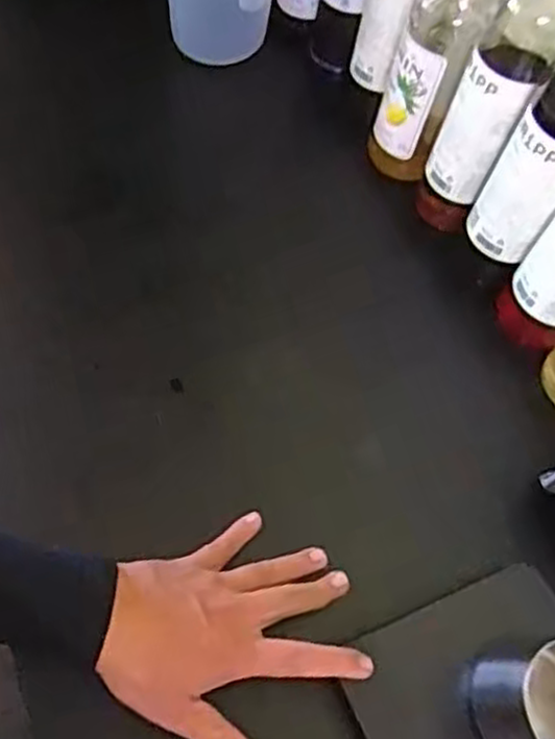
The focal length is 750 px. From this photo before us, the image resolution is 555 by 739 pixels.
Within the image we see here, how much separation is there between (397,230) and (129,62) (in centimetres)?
38.4

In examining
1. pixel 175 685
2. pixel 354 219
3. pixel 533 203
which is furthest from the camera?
pixel 354 219

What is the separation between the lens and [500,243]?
0.628m

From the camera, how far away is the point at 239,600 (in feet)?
1.670

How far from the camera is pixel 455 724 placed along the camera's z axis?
538 mm

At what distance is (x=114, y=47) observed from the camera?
33.23 inches

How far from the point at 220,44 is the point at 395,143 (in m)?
0.233

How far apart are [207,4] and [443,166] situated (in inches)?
11.72

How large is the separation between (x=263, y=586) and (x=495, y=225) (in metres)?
0.332

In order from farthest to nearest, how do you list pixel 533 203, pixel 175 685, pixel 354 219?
pixel 354 219 → pixel 533 203 → pixel 175 685

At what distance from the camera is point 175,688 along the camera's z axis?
0.481 meters

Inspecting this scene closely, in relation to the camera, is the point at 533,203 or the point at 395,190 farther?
the point at 395,190

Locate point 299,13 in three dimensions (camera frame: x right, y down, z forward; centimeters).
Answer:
(2.5, -39.1, 78.6)

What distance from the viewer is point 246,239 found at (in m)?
0.703

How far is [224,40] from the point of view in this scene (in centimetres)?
75.5

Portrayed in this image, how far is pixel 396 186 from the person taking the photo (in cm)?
72.2

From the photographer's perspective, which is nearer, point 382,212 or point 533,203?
point 533,203

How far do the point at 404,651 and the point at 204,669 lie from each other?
0.487 feet

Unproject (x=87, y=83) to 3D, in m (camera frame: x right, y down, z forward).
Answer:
(-0.220, -0.333, 0.815)

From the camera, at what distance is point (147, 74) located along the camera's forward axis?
809 millimetres

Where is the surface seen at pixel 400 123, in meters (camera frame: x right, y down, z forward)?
(0.107, -0.219, 0.659)

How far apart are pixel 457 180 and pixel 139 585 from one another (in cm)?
41.6
